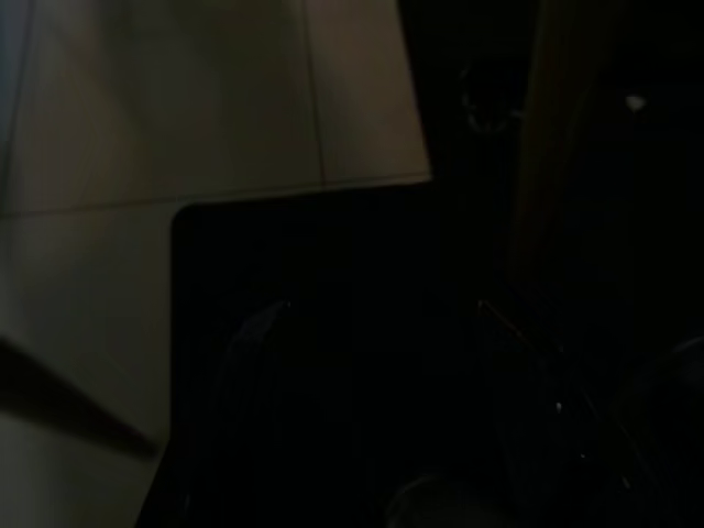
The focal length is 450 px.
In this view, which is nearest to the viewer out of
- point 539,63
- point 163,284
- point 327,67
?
point 539,63

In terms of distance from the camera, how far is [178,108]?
884 mm

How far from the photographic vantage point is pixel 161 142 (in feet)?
2.829

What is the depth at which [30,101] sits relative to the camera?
88.6cm

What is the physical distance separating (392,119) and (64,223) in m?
0.638

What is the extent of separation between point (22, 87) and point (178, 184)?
395 mm

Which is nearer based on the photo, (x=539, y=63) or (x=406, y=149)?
(x=539, y=63)

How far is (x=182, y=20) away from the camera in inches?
37.17

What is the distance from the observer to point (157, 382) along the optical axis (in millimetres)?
708

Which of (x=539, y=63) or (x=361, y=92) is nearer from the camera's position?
(x=539, y=63)

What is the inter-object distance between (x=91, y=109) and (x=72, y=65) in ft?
0.386

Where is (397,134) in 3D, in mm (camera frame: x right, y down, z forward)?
(79, -240, 863)

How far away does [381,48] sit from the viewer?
925mm

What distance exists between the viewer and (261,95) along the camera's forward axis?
893 mm

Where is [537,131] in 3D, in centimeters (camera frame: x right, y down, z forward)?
(16.0, -11.3, 39.6)

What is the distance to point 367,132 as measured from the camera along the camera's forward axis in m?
0.866

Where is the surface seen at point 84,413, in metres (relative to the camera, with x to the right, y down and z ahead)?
(-0.277, 0.156, 0.455)

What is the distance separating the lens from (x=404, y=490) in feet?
2.129

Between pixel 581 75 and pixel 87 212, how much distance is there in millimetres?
823

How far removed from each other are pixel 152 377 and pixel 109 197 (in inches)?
13.81

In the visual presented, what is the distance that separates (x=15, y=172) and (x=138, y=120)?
24.1cm

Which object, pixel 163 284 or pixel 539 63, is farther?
pixel 163 284

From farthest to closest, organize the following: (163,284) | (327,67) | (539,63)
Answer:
1. (327,67)
2. (163,284)
3. (539,63)
